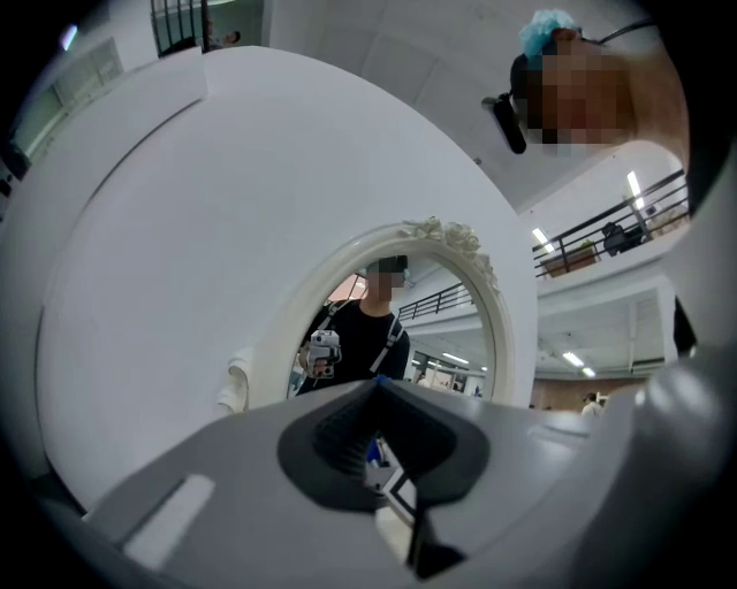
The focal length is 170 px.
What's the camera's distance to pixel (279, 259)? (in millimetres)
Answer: 261 millimetres
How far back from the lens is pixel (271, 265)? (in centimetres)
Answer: 25.6 centimetres
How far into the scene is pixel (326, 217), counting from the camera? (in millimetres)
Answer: 301 millimetres
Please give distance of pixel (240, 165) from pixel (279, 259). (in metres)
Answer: 0.290 metres
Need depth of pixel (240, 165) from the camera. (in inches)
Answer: 11.3 inches
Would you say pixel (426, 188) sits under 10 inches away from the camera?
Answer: no
